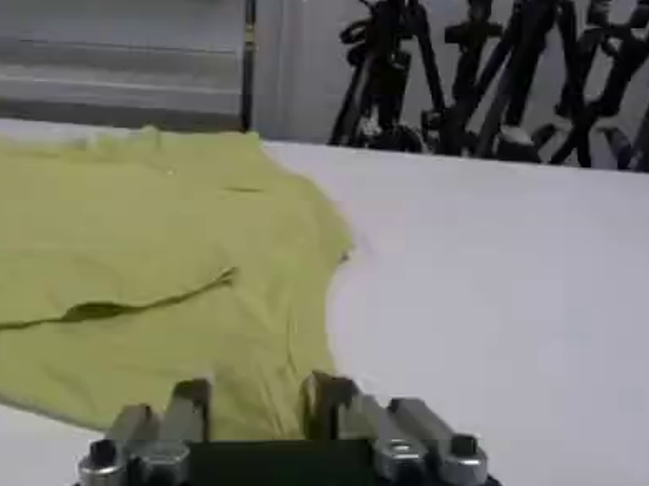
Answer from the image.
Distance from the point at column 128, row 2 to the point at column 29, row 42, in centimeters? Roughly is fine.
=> 26
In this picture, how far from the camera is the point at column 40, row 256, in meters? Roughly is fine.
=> 0.31
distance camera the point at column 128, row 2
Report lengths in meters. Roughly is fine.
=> 1.25
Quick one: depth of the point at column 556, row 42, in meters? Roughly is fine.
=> 1.16
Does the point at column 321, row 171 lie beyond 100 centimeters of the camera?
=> No
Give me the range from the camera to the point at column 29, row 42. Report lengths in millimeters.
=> 1259
